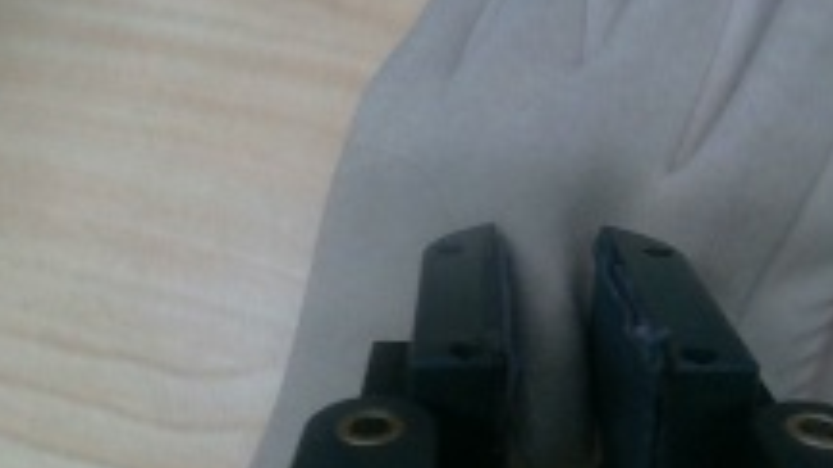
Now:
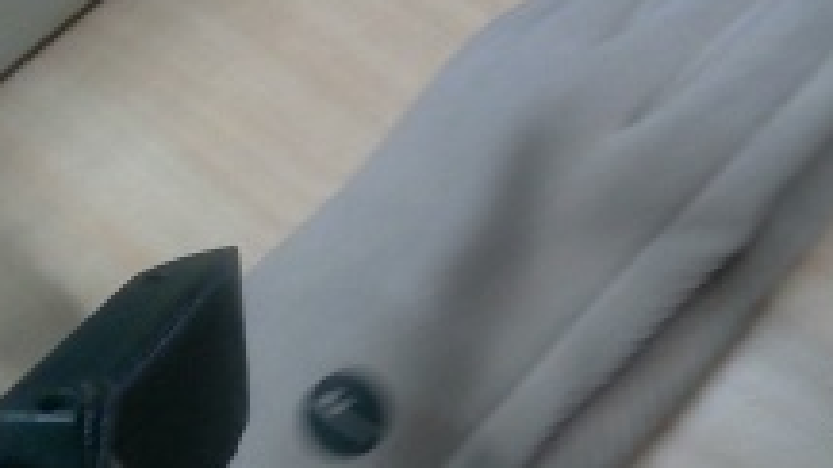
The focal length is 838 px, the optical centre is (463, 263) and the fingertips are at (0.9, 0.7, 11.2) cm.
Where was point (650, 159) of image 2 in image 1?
[729, 203]
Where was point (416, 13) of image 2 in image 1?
[225, 118]
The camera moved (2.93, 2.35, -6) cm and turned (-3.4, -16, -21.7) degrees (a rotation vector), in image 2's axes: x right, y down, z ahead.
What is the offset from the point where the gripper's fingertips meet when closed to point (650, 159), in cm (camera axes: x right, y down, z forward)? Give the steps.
In image 1: (729, 203)
Lens distortion: small
With the camera's turn undone = (729, 203) rotated by (3.4, 16, 21.7) degrees = (1030, 308)
Shift in x = 1030 - 650 = 380 px
Pixels from centre = 1030 - 463 = 567 px
Depth = (focal length · move right - pixels from centre · move ahead) / shift = (838 · 2.93 - 567 · (-6)) / 380 = (2455.34 - (-3402)) / 380 = 5857.34 / 380 = 15.4 cm
Right of the camera = (x - centre x) · depth / focal length = (650 - 463) · 15.4 / 838 = 3.4 cm
Down from the camera = (y - centre y) · depth / focal length = (159 - 263) · 15.4 / 838 = -1.9 cm
Offset = (right, down, depth) - fingertips = (3.4, -1.9, 15.4) - (0.9, 0.7, 11.2) = (2.5, -2.6, 4.2) cm
Between the fingers? no
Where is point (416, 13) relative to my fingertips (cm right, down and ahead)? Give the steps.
In image 1: (225, 118)
Lens distortion: small
With the camera's turn undone = (225, 118) rotated by (3.4, 16, 21.7) degrees = (536, 39)
Shift in x = 536 - 416 = 120 px
Pixels from centre = 536 - 463 = 73 px
Depth = (focal length · move right - pixels from centre · move ahead) / shift = (838 · 2.93 - 73 · (-6)) / 120 = (2455.34 - (-438)) / 120 = 2893.34 / 120 = 24.1 cm
Right of the camera = (x - centre x) · depth / focal length = (416 - 463) · 24.1 / 838 = -1.4 cm
Down from the camera = (y - centre y) · depth / focal length = (13 - 263) · 24.1 / 838 = -7.2 cm
Offset = (right, down, depth) - fingertips = (-1.4, -7.2, 24.1) - (0.9, 0.7, 11.2) = (-2.3, -7.9, 12.9) cm
Between the fingers? no
